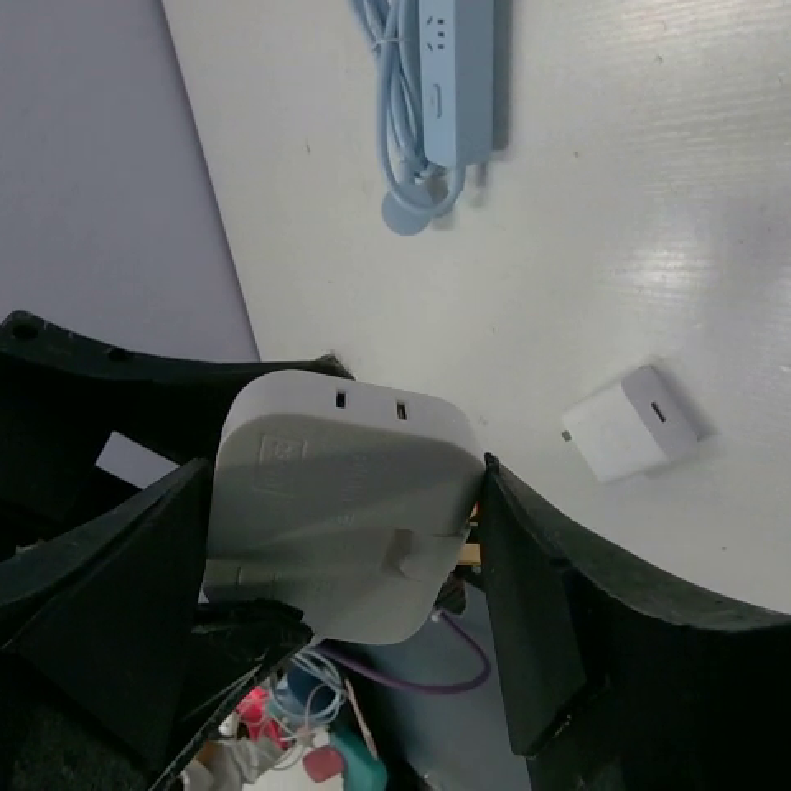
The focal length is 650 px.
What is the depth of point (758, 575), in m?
0.374
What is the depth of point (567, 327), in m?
0.417
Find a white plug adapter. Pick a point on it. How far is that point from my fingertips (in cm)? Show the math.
Where the fingertips would meet: at (344, 472), depth ≈ 14.9 cm
White plug adapter: at (338, 495), depth ≈ 13.3 cm
Ahead = object depth - fingertip depth = 13.3 - 14.9 = -1.6 cm
Right of the fingertips ≈ -0.1 cm
Down from the fingertips ≈ 0.3 cm
Straight-line distance = √(ahead² + right² + down²) = √((-1.6)² + (-0.1)² + 0.3²) = 1.6 cm
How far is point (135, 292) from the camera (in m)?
0.730
